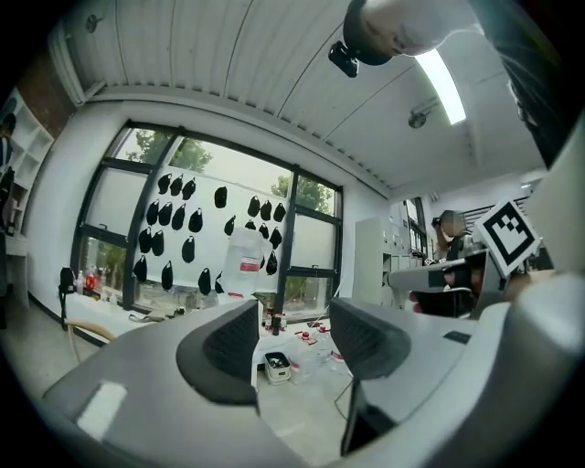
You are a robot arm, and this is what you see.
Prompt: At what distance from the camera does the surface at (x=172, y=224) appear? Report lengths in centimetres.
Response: 114.8 centimetres from the camera.

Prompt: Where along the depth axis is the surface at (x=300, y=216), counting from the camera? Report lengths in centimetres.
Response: About 187.0 centimetres from the camera.

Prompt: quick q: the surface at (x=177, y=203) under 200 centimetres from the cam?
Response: yep

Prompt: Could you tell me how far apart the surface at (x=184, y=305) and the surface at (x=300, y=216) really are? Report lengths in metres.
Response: I'd say 1.753 metres.

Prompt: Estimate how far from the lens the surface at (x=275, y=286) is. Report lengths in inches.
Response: Close to 62.4 inches.

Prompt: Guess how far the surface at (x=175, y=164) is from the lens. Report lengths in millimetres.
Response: I'd estimate 1224 millimetres.

